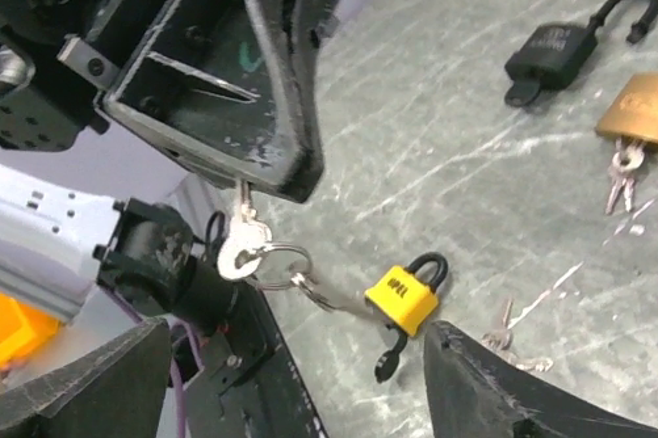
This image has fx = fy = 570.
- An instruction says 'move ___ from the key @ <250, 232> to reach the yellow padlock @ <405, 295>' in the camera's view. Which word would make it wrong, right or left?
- left
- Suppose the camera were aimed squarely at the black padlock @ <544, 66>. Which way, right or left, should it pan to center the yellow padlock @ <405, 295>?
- left
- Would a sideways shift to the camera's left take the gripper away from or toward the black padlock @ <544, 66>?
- away from
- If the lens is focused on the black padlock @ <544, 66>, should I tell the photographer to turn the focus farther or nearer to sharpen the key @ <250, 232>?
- nearer
